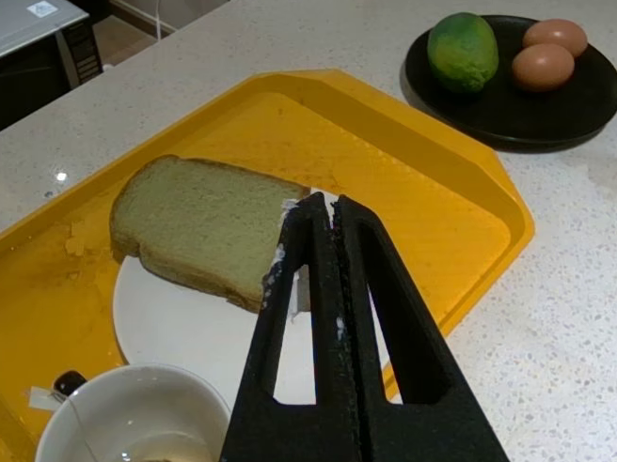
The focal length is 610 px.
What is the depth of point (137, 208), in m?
0.45
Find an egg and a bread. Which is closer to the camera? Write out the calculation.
Egg: pixel (559, 32), depth: about 58.2 cm
Bread: pixel (195, 215), depth: about 45.4 cm
Comparison: 45.4 < 58.2
Closer: bread
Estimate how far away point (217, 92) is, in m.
0.60
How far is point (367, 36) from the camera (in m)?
0.66
